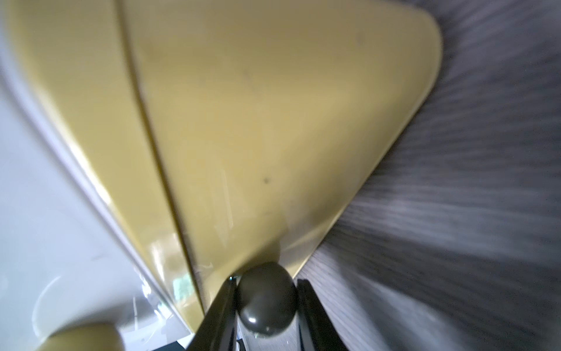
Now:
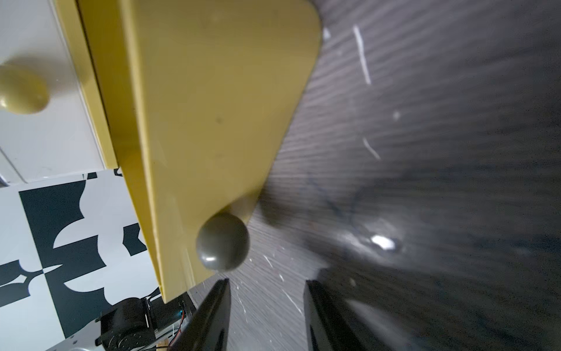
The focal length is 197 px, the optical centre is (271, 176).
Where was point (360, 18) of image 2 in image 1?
moved
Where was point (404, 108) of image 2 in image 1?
moved
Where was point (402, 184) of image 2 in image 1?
moved
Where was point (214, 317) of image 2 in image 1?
on the gripper
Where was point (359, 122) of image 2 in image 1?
moved
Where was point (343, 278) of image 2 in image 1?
moved
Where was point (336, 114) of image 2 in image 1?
moved
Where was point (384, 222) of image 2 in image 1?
moved
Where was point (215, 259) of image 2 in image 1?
moved
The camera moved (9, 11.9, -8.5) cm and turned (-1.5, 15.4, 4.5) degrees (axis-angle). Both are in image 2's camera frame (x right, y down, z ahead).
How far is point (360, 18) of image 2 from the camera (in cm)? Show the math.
Match in image 1: it moved, so can't triangulate
Estimated depth ~ 5.6 cm
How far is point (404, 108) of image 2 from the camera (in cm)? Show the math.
Match in image 1: it moved, so can't triangulate
Estimated depth ~ 5.3 cm
